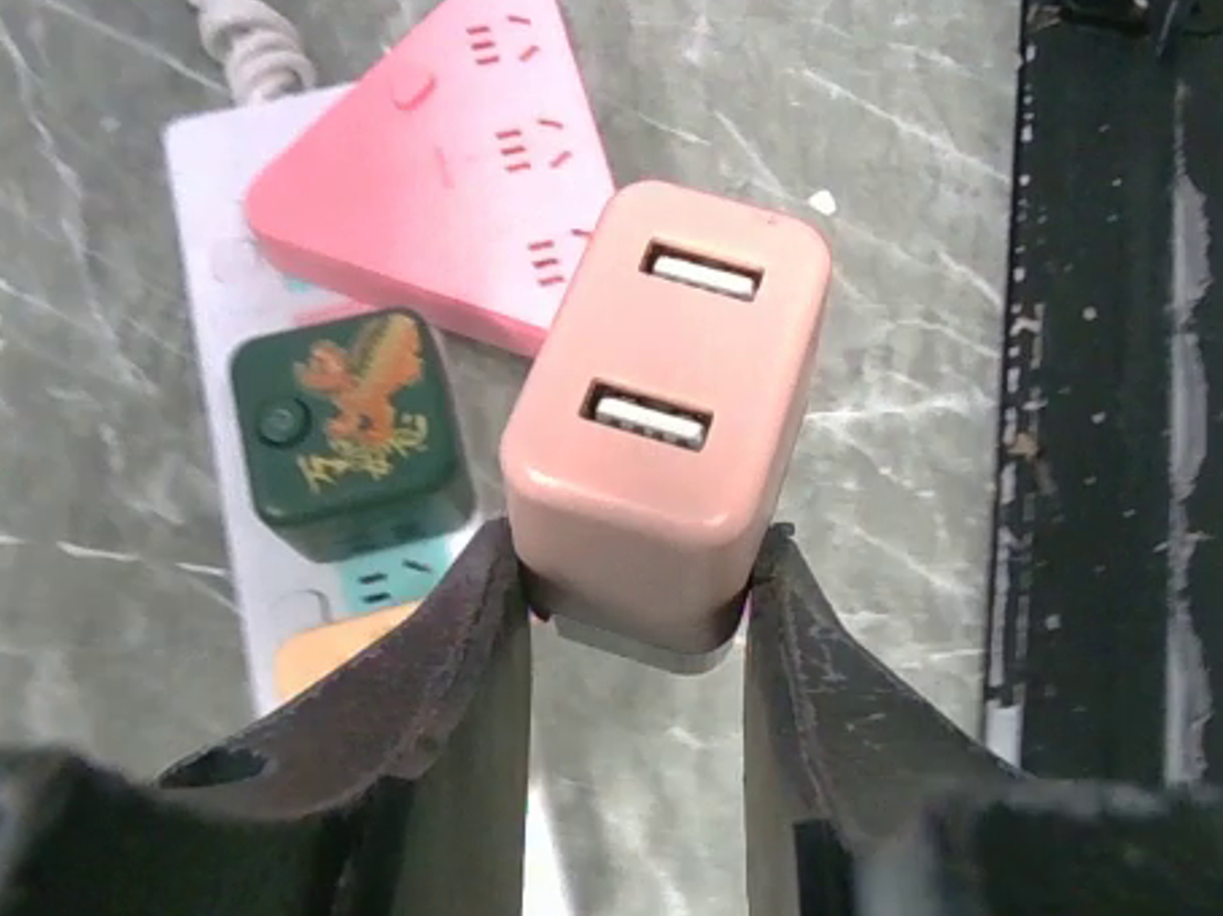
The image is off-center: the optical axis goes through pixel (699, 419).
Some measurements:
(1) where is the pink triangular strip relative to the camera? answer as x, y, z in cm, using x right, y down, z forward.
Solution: (-8.5, -7.0, 37.4)
